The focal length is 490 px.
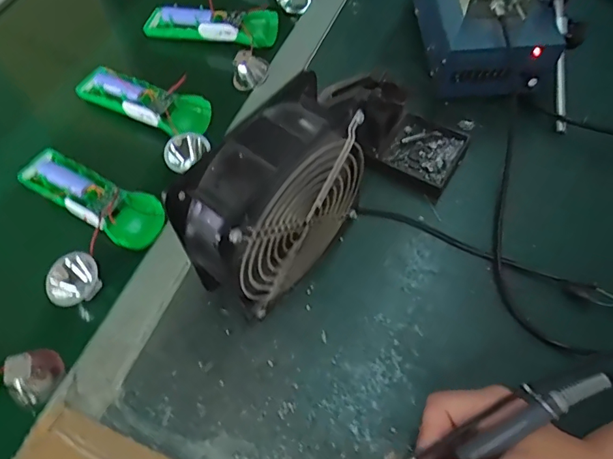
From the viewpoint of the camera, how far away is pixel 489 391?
29.8 cm

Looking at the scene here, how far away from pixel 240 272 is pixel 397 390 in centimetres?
15.1

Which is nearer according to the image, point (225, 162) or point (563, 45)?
point (225, 162)

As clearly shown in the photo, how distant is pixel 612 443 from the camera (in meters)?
0.294

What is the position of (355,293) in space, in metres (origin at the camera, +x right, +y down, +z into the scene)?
(0.041, 0.053, 0.412)

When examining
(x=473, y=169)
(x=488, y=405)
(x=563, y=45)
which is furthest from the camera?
(x=473, y=169)

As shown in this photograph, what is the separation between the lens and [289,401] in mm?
370

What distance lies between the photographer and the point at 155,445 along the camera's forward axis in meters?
0.355

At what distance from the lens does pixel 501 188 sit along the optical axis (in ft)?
1.425

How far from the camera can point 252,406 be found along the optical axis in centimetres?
36.8

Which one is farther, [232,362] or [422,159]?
[422,159]

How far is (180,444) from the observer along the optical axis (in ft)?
1.166

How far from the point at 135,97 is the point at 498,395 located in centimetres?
40.7

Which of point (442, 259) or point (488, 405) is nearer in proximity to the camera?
point (488, 405)

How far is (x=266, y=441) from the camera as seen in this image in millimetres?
356

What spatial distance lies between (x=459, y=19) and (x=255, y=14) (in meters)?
0.222

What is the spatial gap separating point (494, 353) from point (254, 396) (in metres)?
0.185

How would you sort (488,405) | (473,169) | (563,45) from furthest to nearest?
(473,169), (563,45), (488,405)

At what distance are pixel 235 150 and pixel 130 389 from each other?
20.6 cm

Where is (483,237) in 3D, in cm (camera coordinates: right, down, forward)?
(14.9, 0.7, 41.6)

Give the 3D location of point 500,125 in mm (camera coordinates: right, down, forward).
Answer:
(172, -92, 437)

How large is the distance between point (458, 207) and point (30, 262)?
1.492 feet

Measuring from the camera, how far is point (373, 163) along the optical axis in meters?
0.443
